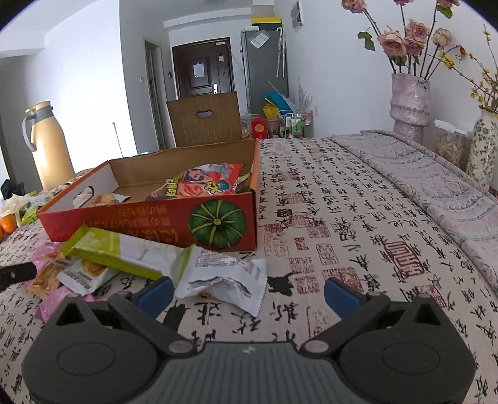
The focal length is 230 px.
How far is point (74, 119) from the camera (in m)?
2.160
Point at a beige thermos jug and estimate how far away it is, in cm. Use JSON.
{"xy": [56, 174], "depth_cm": 55.0}
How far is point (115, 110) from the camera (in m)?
2.219
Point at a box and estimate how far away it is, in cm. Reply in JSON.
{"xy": [156, 220], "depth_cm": 22.6}
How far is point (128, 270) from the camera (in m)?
0.204
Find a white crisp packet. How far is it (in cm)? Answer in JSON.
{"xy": [234, 281], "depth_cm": 18.5}
